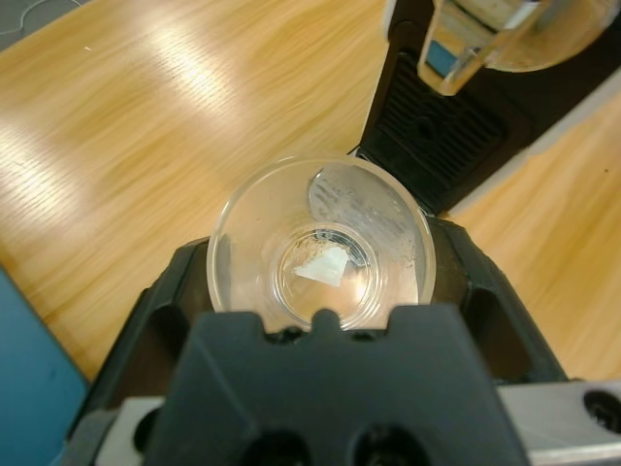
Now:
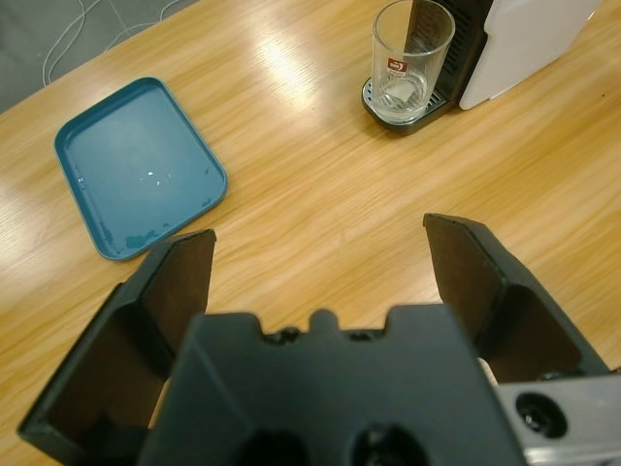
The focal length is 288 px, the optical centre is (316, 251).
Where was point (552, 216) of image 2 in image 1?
[586, 366]
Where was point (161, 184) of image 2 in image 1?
out of view
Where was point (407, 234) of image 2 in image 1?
hidden
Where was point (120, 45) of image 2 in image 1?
out of view
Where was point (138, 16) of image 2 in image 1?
out of view
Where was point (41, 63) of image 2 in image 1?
out of view
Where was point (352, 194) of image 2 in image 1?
hidden
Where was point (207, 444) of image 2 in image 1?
on the gripper
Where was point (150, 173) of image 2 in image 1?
out of view
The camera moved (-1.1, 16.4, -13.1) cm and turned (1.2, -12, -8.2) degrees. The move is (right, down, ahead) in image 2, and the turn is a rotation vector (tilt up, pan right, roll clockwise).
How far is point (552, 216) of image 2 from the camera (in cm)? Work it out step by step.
In image 1: (586, 366)
Lens distortion: small
With the camera's turn undone = (586, 366) rotated by (-1.2, 12, 8.2) degrees = (706, 458)
Disparity in y = 458 - 216 = 242 px
Pixels from centre = 458 - 251 = 207 px
Depth = (focal length · move down - pixels from centre · move ahead) / disparity = (288 · 16.4 - 207 · (-13.1)) / 242 = (4723.2 - (-2711.7)) / 242 = 7434.9 / 242 = 30.7 cm
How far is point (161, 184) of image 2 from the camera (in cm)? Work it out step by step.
In image 1: out of view, so can't triangulate
Estimated depth ≈ 35.7 cm
